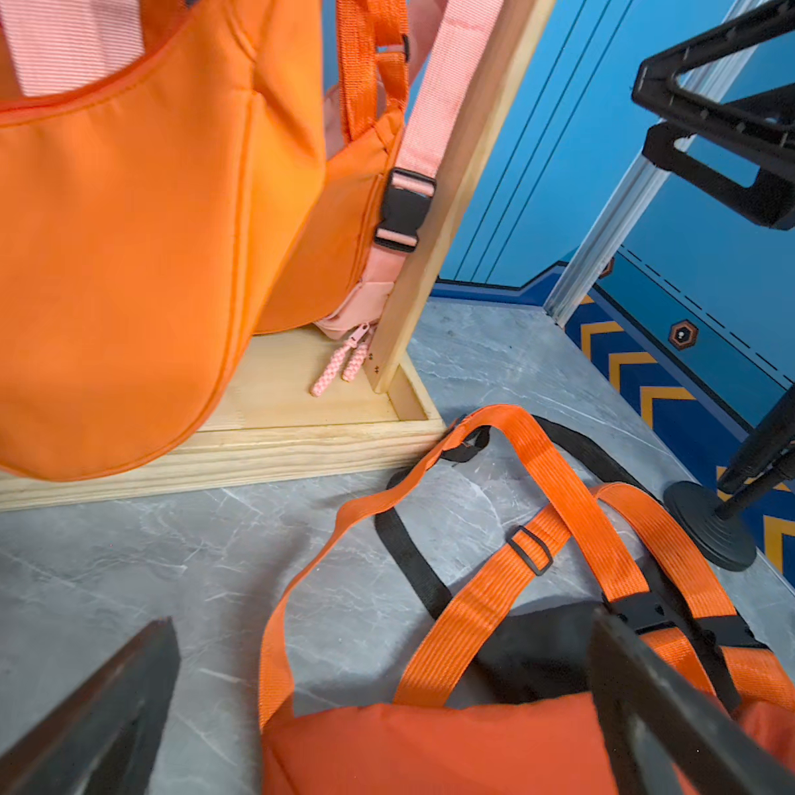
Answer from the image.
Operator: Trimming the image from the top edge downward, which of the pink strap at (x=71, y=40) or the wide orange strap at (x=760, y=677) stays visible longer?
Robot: The wide orange strap
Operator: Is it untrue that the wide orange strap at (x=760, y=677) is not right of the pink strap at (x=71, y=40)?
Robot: Yes
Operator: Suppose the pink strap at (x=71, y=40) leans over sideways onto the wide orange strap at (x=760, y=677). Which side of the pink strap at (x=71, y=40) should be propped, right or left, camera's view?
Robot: Right
